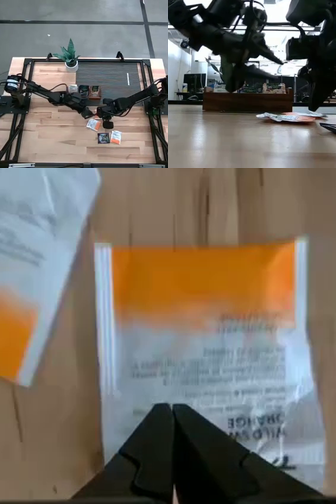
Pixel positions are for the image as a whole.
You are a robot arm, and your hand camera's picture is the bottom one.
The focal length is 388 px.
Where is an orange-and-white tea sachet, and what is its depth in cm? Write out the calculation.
Location: (210, 352)
Opposite edges: (100, 370), (311, 363)
Apparent size = sqrt((311 - 100)**2 + (370 - 363)**2) = 211 px
True size ~ 6.5 cm
Distance = focal length * true size / apparent size = 388 * 6.5 / 211 = 12.0 cm
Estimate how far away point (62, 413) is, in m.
0.120
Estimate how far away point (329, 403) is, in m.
0.121
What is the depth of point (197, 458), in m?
0.075
